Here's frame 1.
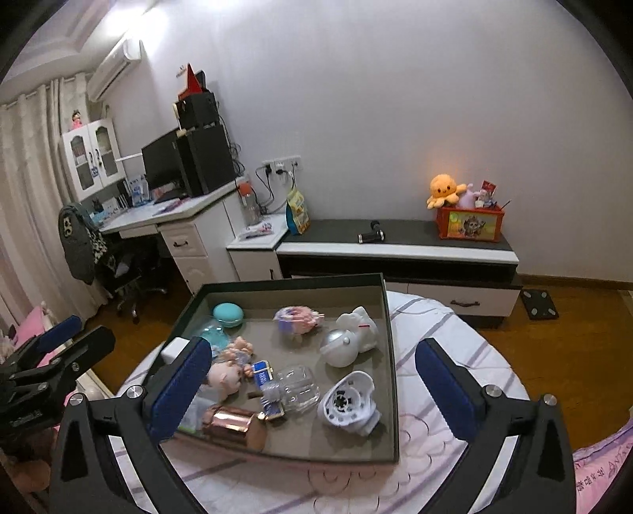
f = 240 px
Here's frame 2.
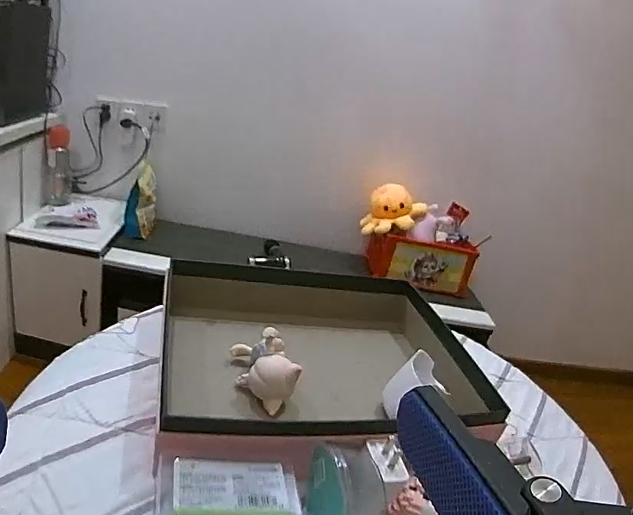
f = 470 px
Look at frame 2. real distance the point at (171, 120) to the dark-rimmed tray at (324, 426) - 51.7 in
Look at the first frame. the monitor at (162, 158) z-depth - 51.4 in
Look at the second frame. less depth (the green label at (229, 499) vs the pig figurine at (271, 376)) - the green label
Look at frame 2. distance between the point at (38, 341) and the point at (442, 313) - 48.2 in
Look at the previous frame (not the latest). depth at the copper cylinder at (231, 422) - 7.1 in
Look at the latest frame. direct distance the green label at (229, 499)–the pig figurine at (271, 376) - 4.9 in
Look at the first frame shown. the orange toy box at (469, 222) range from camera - 36.4 in
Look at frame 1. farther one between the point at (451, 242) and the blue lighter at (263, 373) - the point at (451, 242)
